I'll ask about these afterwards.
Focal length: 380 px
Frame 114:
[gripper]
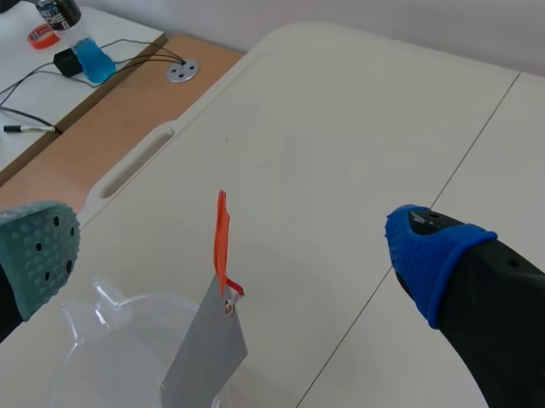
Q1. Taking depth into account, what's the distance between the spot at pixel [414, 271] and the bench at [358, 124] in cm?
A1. 28.3

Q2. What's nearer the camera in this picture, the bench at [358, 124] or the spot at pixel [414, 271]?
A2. spot at pixel [414, 271]

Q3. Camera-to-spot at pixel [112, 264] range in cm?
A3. 33.4

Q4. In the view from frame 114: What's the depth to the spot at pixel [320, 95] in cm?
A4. 39.3

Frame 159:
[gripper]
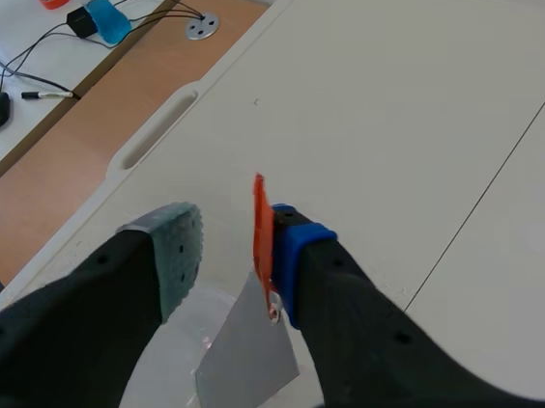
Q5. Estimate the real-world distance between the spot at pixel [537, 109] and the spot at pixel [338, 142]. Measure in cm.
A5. 14.6

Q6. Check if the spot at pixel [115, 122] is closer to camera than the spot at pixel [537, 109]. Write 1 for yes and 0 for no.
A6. 0

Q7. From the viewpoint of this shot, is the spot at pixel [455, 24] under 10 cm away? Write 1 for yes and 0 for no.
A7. 0

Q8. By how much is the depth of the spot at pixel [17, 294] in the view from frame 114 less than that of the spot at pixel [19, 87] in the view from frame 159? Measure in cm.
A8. 74.9

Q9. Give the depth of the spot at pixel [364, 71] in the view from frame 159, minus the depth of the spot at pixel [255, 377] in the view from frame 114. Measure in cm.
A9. 7.3

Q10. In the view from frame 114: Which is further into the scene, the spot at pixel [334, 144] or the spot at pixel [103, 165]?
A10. spot at pixel [103, 165]

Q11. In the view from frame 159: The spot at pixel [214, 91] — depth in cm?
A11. 37.1

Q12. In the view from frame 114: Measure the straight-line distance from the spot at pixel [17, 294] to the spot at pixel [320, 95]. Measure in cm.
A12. 35.2

